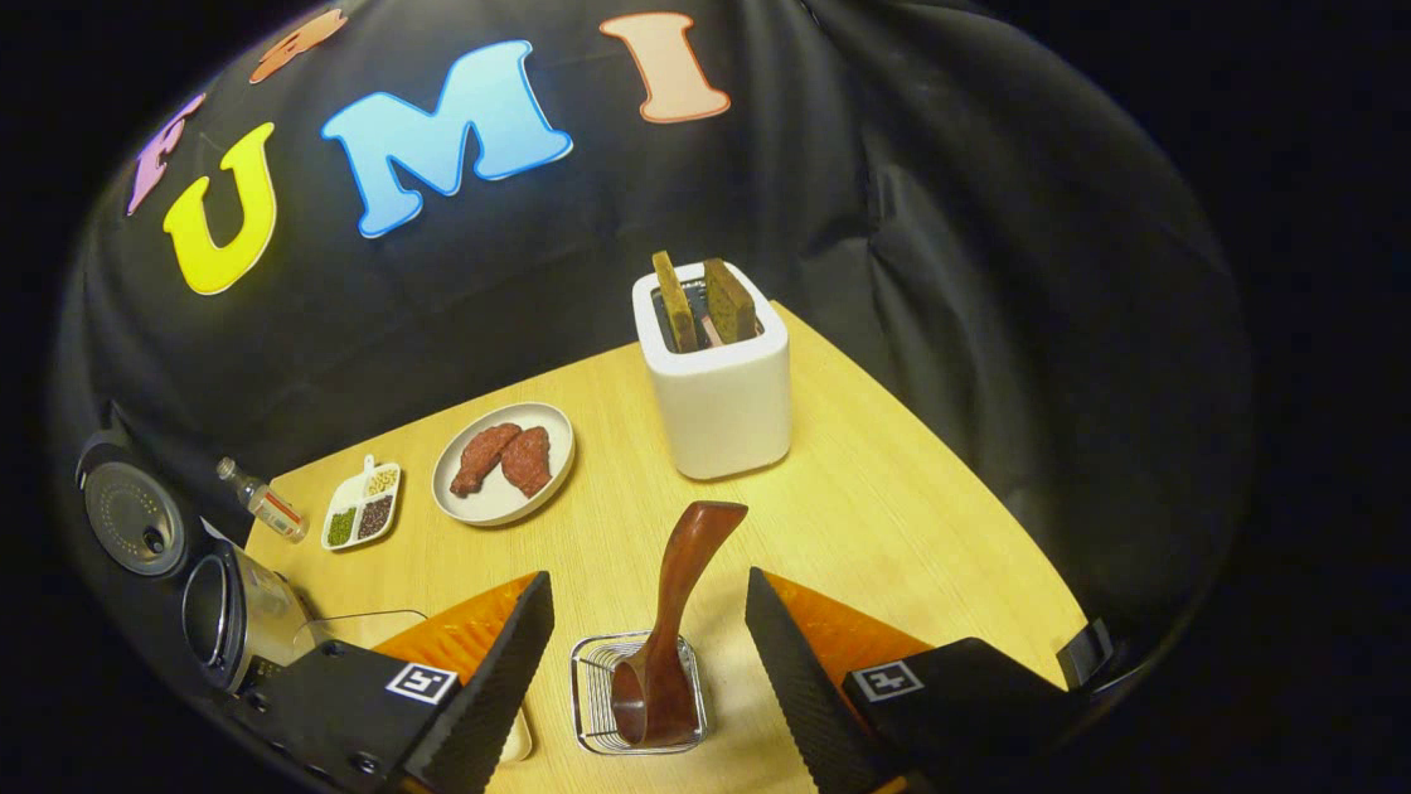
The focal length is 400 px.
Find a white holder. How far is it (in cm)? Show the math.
Position in the image: (722, 386)
Endpoints: (652, 384), (788, 350)
Size in the image = √((788 - 652)² + (384 - 350)²) = 140 px
True size ≈ 11.6 cm
Depth = focal length · true size / size in the image = 400 · 11.6 / 140 = 33.1 cm
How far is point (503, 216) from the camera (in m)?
0.518
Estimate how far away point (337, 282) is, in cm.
48.3
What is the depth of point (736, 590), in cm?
30.3
